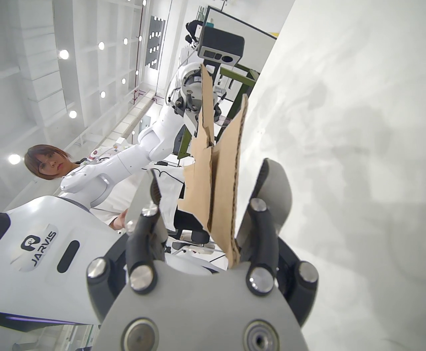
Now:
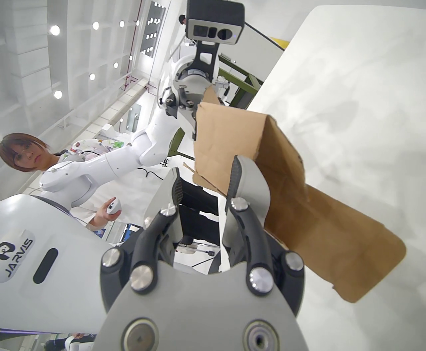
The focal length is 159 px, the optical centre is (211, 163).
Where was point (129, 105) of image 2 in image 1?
[140, 118]
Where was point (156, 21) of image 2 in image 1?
[157, 34]
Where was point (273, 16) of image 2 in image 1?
[269, 12]
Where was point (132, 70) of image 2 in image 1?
[140, 84]
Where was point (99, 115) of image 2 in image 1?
[112, 130]
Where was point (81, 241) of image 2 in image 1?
[100, 234]
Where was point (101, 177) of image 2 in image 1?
[116, 175]
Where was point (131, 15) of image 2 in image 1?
[134, 32]
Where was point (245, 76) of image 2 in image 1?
[246, 72]
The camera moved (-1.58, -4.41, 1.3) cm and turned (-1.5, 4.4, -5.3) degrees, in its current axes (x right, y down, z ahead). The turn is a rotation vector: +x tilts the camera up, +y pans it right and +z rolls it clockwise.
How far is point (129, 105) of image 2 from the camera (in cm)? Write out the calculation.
In image 1: (140, 118)
Lens distortion: small
With the camera's turn undone = (140, 118) rotated by (1.5, -4.4, 5.3) degrees = (129, 104)
Shift in y = 104 - 105 = -1 px, too small to triangulate
Depth by eye ≈ 559.9 cm
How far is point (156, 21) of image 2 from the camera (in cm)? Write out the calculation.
In image 1: (157, 34)
Lens distortion: too large to triangulate
Depth by eye ≈ 484.1 cm
